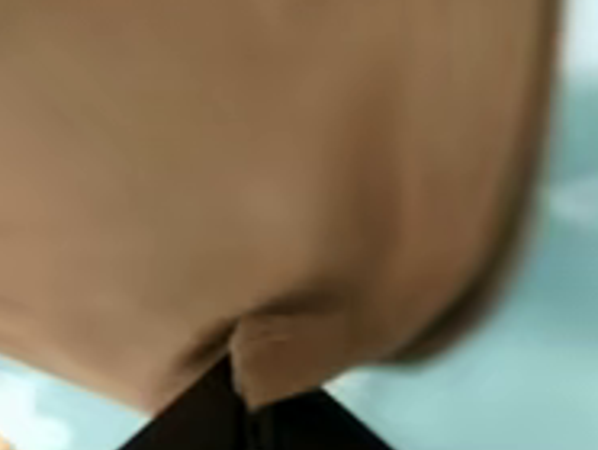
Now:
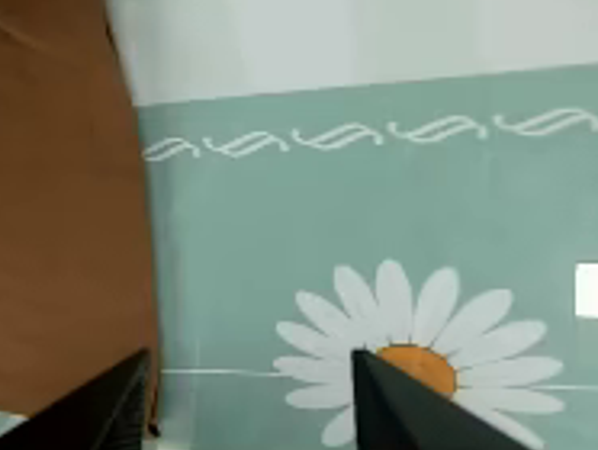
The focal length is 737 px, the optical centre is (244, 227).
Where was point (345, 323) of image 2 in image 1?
out of view
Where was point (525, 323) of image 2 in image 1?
out of view
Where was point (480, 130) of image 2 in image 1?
out of view
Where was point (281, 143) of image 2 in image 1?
out of view
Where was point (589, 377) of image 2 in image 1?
out of view
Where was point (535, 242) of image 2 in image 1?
out of view
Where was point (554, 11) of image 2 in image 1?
out of view
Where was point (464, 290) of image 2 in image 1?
out of view
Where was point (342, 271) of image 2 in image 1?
out of view
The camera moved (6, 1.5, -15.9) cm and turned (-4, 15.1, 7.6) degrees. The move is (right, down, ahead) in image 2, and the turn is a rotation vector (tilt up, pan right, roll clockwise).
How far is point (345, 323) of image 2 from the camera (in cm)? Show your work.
In image 1: out of view, so can't triangulate
Estimated depth ≈ 31.5 cm
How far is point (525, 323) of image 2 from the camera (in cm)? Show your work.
In image 1: out of view, so can't triangulate
Estimated depth ≈ 29.0 cm
